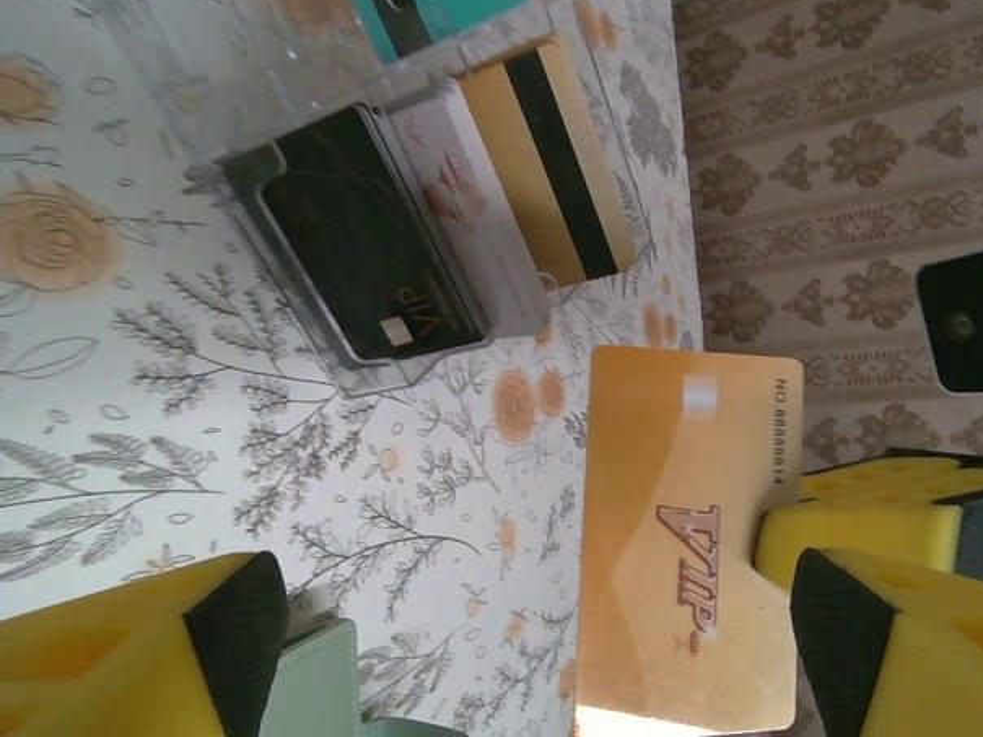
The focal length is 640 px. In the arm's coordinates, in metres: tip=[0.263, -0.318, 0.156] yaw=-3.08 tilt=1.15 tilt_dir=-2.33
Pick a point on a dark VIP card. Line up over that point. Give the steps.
Dark VIP card: pixel (355, 241)
Where the gripper would land: (84, 545)
Offset right in the picture ≈ 0.055 m
Offset up in the picture ≈ 0.096 m
Picture right, in the arm's axes = (cos(yaw), sin(yaw)) = (cos(-3.08), sin(-3.08)) = (-0.998, -0.062)
Picture up, in the arm's axes = (-sin(yaw), cos(yaw)) = (0.062, -0.998)
Move = offset right × picture right + offset up × picture up = 0.055 × (-0.998, -0.062) + 0.096 × (0.062, -0.998) = (-0.049, -0.099) m
New position = tip + move = (0.263, -0.318) + (-0.049, -0.099) = (0.214, -0.417) m
Distance to move = √((-0.049)² + (-0.099)²) = 0.110 m
Lined up to begin with (within 0.02 m)? 0.110 ≥ 0.02, so no
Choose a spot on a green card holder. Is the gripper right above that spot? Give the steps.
Green card holder: pixel (313, 700)
Where the gripper would land: (84, 545)
Offset right in the picture ≈ 0.067 m
Offset up in the picture ≈ -0.052 m
Picture right, in the arm's axes = (cos(yaw), sin(yaw)) = (cos(-3.08), sin(-3.08)) = (-0.998, -0.062)
Picture up, in the arm's axes = (-sin(yaw), cos(yaw)) = (0.062, -0.998)
Move = offset right × picture right + offset up × picture up = 0.067 × (-0.998, -0.062) + (-0.052) × (0.062, -0.998) = (-0.070, 0.048) m
New position = tip + move = (0.263, -0.318) + (-0.070, 0.048) = (0.193, -0.270) m
Distance to move = √((-0.070)² + 0.048²) = 0.085 m
Lined up (within 0.02 m)? 0.085 ≥ 0.02, so no
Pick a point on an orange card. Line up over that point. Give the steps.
Orange card: pixel (695, 431)
Where the gripper would land: (84, 545)
Offset right in the picture ≈ 0.057 m
Offset up in the picture ≈ 0.026 m
Picture right, in the arm's axes = (cos(yaw), sin(yaw)) = (cos(-3.08), sin(-3.08)) = (-0.998, -0.062)
Picture up, in the arm's axes = (-sin(yaw), cos(yaw)) = (0.062, -0.998)
Move = offset right × picture right + offset up × picture up = 0.057 × (-0.998, -0.062) + 0.026 × (0.062, -0.998) = (-0.055, -0.029) m
New position = tip + move = (0.263, -0.318) + (-0.055, -0.029) = (0.208, -0.347) m
Distance to move = √((-0.055)² + (-0.029)²) = 0.062 m
Lined up to begin with (within 0.02 m)? 0.062 ≥ 0.02, so no
